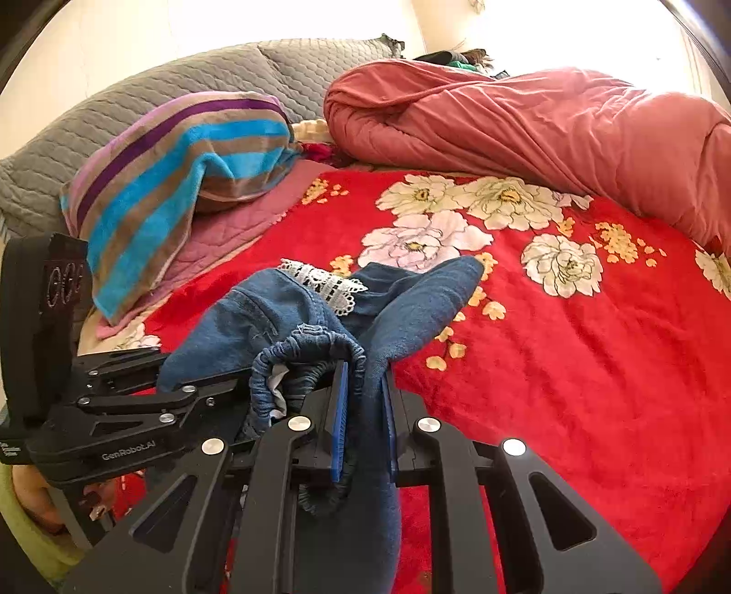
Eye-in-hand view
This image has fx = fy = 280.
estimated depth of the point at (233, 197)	19.3 in
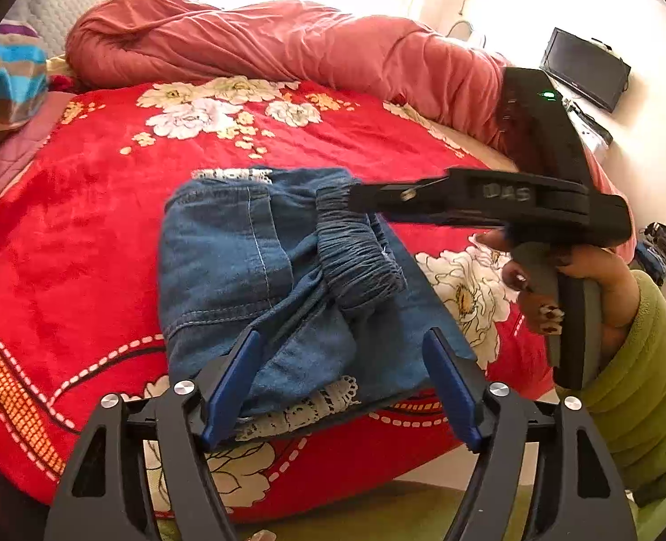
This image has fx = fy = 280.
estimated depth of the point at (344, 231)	6.4 in
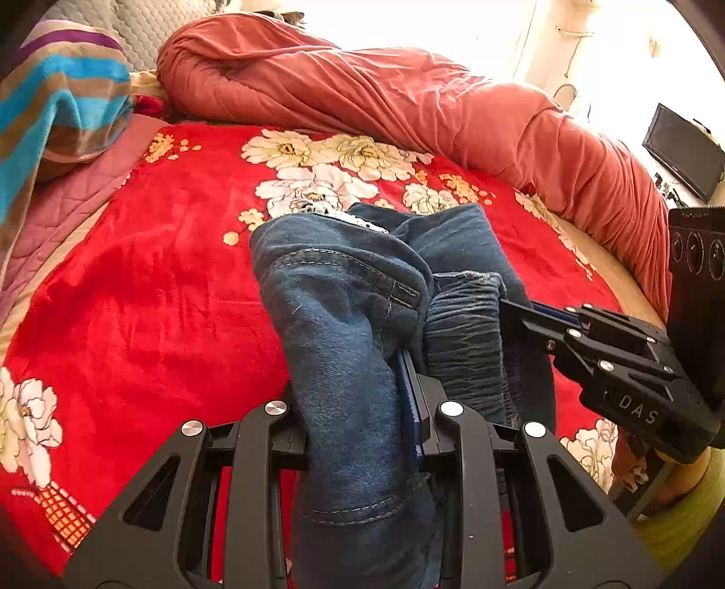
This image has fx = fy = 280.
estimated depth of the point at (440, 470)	2.6 in
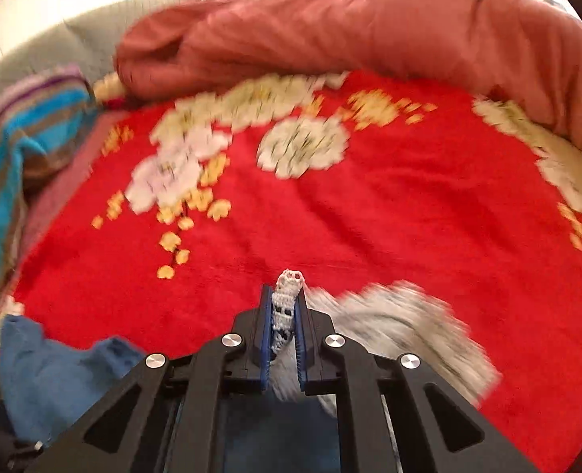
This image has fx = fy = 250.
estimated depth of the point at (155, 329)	6.4 in
